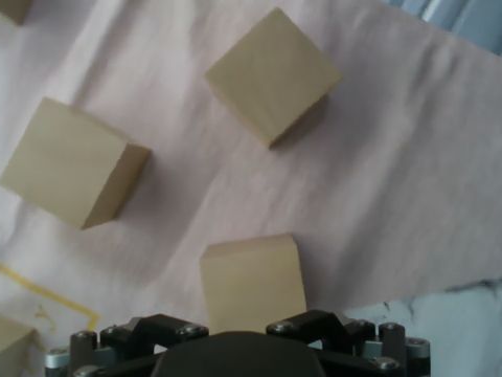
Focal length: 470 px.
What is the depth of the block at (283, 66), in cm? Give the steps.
True size ≈ 6.1 cm
Edge pixels: (234, 113), (310, 41)
Size in the image = √((310 - 234)² + (113 - 41)²) = 105 px
Distance = focal length · true size / size in the image = 470 · 6.1 / 105 = 27.3 cm
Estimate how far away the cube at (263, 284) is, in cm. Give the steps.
True size ≈ 5.9 cm
Edge pixels: (204, 293), (302, 279)
Size in the image = √((302 - 204)² + (293 - 279)²) = 99 px
Distance = focal length · true size / size in the image = 470 · 5.9 / 99 = 28.0 cm
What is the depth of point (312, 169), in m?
0.337
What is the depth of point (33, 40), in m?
0.341
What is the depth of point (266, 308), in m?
0.282
